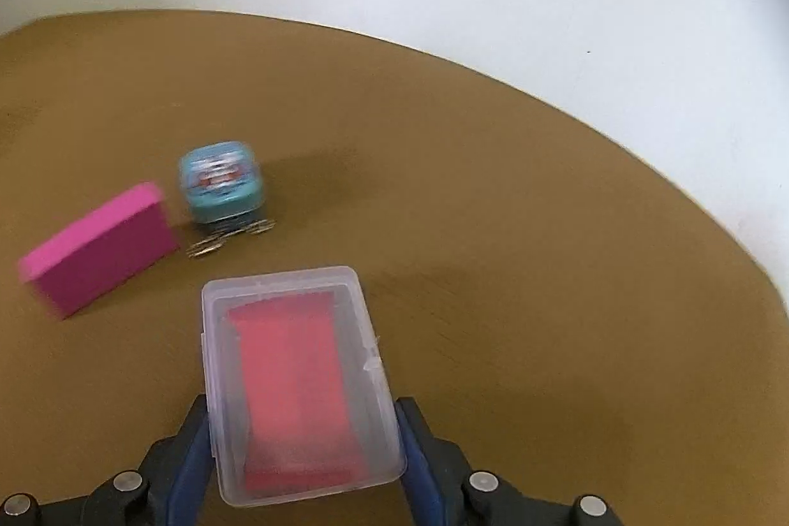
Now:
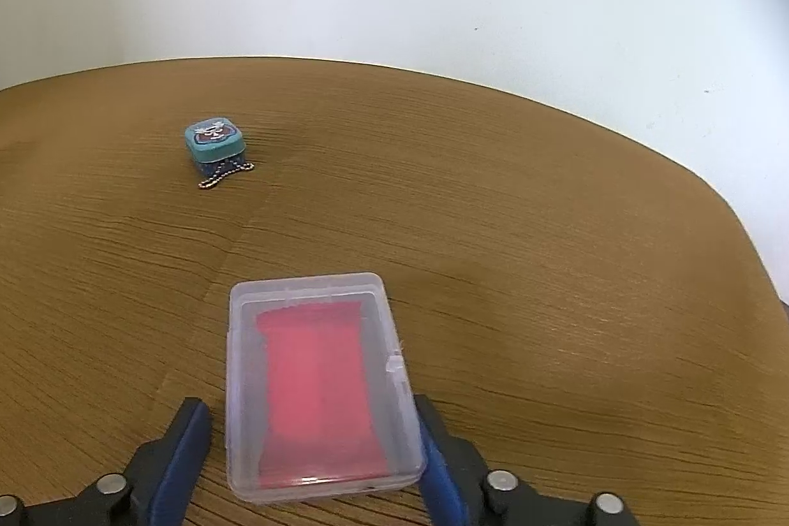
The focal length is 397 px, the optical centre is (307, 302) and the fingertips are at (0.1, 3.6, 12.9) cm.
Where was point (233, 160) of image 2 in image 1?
[241, 220]
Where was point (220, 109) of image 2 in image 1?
[244, 95]
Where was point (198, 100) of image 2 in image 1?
[222, 76]
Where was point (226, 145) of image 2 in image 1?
[234, 200]
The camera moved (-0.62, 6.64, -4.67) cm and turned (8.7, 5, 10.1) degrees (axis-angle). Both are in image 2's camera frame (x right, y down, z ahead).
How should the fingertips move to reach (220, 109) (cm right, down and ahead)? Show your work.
Match in image 1: (244, 95)
Lens distortion: too large to triangulate
Depth by eye ≈ 26.2 cm
Right of the camera ≈ -6.4 cm
Down from the camera ≈ -14.2 cm
From the fingertips = (right, down, depth) - fingertips = (-6.4, -14.2, 26.2) - (0.1, 3.6, 12.9) = (-6.5, -17.8, 13.3) cm
Between the fingers? no
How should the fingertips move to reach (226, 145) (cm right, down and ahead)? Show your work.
Match in image 1: (234, 200)
Lens distortion: small
With the camera's turn undone = (234, 200) rotated by (-8.7, -5, -10.1) degrees = (188, 278)
Disparity in y = 278 - 145 = 133 px
Pixels from centre = 278 - 302 = -24 px
Depth = (focal length × move down - pixels from centre × move ahead) / disparity = (397 × 6.64 - (-24) × (-4.67)) / 133 = (2636.08 - 112.08) / 133 = 2524 / 133 = 19.0 cm
Right of the camera ≈ -4.2 cm
Down from the camera ≈ -8.1 cm
From the fingertips = (right, down, depth) - fingertips = (-4.2, -8.1, 19.0) - (0.1, 3.6, 12.9) = (-4.3, -11.7, 6.1) cm
Between the fingers? no
